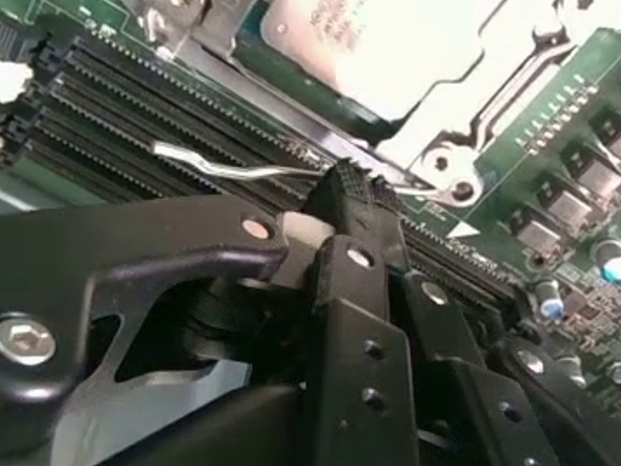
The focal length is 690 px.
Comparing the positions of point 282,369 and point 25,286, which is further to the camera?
point 282,369

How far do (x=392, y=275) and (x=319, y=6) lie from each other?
5.9 cm

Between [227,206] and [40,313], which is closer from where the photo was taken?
[40,313]

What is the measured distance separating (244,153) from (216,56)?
0.084ft

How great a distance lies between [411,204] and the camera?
18.0cm

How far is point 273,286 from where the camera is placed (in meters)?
0.110

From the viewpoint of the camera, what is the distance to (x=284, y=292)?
4.39 inches

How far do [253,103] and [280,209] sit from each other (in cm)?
3.0

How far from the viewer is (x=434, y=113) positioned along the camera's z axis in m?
0.158

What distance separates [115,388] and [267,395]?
0.025 m

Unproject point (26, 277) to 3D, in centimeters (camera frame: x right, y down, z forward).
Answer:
(-3.2, 0.5, 7.7)

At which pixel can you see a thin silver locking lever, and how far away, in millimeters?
[244,173], 172 millimeters

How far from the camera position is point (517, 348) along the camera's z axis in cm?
11.9

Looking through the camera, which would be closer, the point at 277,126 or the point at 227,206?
the point at 227,206

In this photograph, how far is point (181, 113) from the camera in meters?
0.165

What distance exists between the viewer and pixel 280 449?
0.253ft

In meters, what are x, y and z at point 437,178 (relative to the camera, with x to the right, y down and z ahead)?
(0.031, -0.013, 0.168)

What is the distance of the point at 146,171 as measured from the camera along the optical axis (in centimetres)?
17.5
